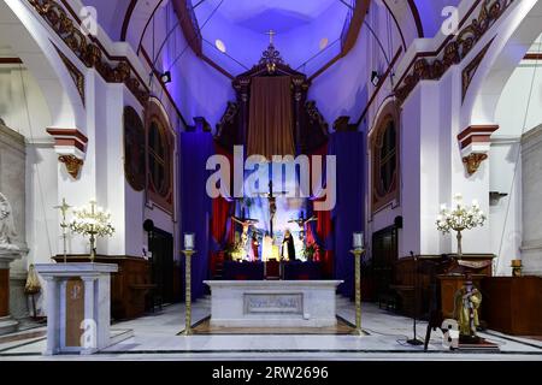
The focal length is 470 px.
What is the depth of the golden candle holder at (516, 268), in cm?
758.2
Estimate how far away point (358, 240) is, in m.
6.887
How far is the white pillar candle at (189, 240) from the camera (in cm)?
700.8
